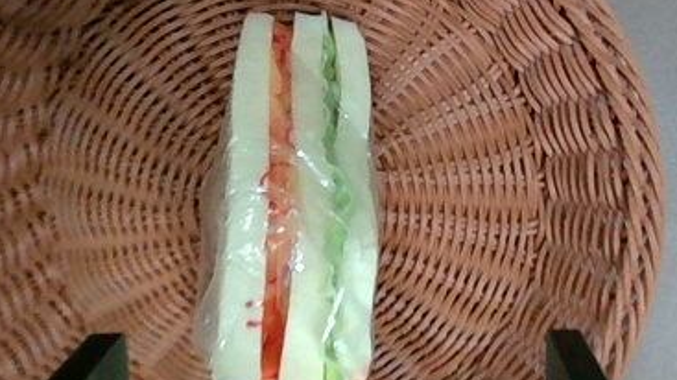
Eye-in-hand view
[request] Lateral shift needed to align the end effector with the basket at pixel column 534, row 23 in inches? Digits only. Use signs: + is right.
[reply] 2
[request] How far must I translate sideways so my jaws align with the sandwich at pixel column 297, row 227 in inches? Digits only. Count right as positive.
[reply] -1
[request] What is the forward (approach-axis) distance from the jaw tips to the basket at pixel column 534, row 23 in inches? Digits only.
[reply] 5
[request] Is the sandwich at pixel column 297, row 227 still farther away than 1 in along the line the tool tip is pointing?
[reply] yes
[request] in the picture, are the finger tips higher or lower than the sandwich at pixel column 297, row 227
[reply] lower
